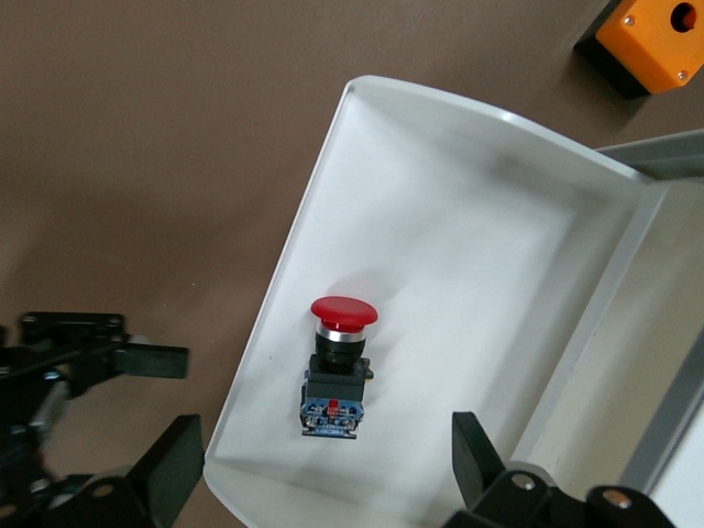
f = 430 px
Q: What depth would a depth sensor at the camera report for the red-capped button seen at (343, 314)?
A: Approx. 23.6 cm
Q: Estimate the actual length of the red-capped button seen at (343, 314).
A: Approx. 3.7 cm
